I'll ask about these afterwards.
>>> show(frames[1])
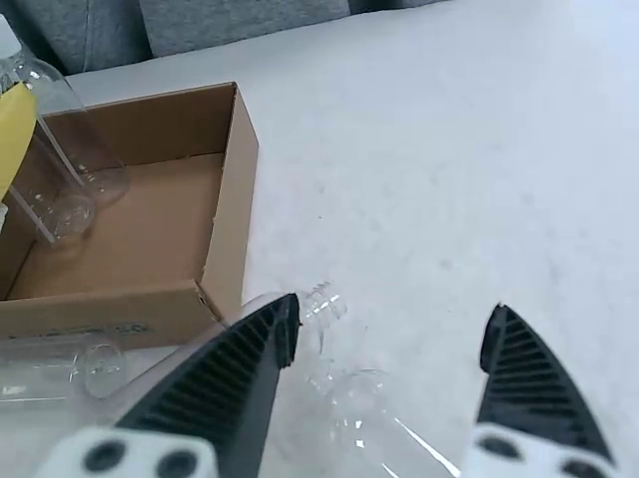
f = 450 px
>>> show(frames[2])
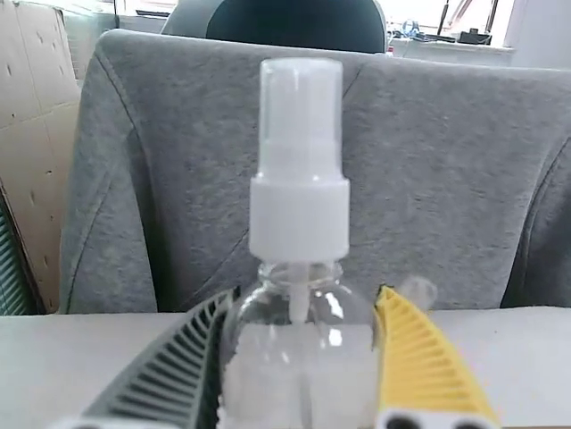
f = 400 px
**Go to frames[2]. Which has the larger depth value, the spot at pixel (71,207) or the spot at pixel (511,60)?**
spot at pixel (511,60)

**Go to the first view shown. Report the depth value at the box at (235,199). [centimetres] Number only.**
25.8

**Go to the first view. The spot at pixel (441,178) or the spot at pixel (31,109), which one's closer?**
spot at pixel (31,109)

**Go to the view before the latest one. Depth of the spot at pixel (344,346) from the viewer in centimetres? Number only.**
22.1

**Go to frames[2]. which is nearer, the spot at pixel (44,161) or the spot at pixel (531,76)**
spot at pixel (531,76)

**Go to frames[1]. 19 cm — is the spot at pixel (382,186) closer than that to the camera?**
Nope.

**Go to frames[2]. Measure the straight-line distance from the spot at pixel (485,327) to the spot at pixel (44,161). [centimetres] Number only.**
95.9

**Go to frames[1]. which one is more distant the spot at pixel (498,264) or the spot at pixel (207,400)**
spot at pixel (498,264)

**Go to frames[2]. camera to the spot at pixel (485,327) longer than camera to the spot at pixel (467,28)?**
Nope.

